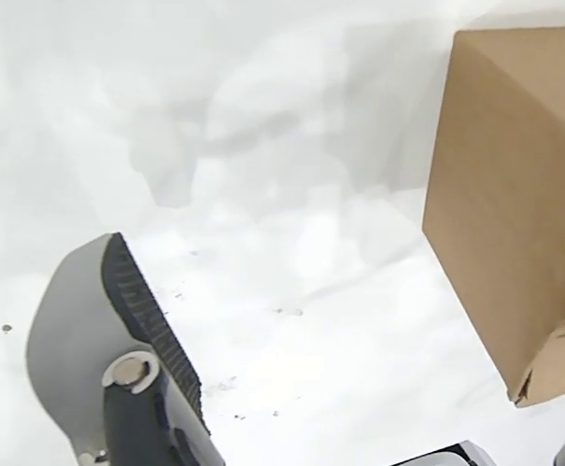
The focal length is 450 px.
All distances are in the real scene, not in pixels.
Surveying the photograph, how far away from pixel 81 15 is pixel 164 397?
0.090 meters

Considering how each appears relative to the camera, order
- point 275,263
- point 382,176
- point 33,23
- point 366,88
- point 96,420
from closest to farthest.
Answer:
1. point 96,420
2. point 33,23
3. point 366,88
4. point 382,176
5. point 275,263

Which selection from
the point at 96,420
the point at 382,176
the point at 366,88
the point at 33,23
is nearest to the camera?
the point at 96,420

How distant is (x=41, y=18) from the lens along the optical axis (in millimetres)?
115

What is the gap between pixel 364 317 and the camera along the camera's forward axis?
0.702 ft

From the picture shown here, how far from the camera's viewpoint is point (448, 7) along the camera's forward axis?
0.122 m

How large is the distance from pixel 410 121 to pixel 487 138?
0.032 metres

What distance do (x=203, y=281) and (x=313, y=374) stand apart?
0.095 meters

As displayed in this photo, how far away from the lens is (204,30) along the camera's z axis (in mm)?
121

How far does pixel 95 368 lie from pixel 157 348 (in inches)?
0.43

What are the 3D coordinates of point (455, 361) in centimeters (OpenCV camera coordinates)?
(10.6, 8.0, 26.1)

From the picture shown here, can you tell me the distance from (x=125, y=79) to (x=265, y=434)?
223 mm

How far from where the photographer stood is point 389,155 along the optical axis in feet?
0.504

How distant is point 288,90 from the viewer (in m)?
0.134

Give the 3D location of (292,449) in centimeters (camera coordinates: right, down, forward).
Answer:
(0.6, 14.5, 29.8)

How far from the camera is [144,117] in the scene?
0.134 m

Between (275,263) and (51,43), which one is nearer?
(51,43)

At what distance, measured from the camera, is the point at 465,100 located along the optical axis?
0.128 meters

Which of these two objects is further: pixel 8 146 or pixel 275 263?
pixel 275 263

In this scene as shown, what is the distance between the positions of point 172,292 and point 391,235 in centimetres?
8.9

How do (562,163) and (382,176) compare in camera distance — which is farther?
(382,176)

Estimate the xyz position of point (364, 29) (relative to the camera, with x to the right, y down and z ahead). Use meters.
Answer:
(0.023, -0.057, 0.124)

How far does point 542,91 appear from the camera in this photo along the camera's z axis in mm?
100
